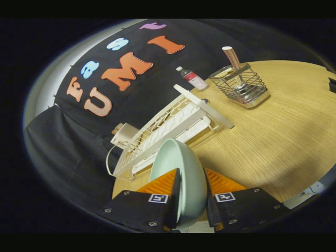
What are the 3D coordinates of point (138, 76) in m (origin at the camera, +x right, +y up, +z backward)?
(-0.220, 0.404, -0.735)

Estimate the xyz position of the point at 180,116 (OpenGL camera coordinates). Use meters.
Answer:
(0.047, 0.043, -0.439)

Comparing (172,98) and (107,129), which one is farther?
(107,129)

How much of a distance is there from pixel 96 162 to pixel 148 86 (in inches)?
35.22

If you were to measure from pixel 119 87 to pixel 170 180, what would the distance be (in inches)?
34.33

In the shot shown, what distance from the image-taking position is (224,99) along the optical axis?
297mm

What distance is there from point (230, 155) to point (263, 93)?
0.531ft

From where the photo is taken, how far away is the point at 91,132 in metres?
1.00

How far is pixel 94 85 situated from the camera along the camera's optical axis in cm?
76.5

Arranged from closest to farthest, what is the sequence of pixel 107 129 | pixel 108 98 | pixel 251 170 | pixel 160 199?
pixel 160 199 → pixel 251 170 → pixel 108 98 → pixel 107 129

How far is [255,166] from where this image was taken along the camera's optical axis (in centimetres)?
11.3

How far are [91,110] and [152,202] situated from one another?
3.642ft

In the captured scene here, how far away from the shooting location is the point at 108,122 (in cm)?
95.0

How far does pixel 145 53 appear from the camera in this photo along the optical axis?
636 mm

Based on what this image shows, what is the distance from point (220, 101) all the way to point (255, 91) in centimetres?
13.7

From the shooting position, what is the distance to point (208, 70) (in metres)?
0.69

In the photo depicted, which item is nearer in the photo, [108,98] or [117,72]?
[117,72]

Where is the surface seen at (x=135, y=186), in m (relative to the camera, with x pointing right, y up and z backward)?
(-0.132, -0.255, -0.362)

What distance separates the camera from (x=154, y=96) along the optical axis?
0.81 meters

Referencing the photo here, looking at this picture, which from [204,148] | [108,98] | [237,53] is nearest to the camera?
[204,148]

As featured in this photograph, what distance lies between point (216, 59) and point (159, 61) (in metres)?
0.40

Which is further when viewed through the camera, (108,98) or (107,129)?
(107,129)

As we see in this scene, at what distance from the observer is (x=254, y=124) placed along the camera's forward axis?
0.16 meters
